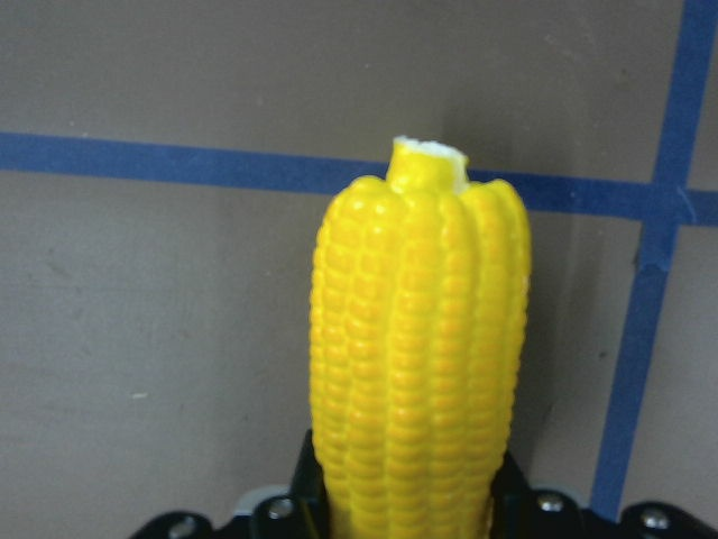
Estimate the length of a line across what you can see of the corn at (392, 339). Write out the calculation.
Actual span ≈ 4.8 cm
Endpoints: (311, 332), (519, 352)
Apparent span = √((519 − 311)² + (352 − 332)²) = 209 px
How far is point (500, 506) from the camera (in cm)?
12.3
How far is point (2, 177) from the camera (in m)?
0.145
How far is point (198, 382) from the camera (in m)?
0.158
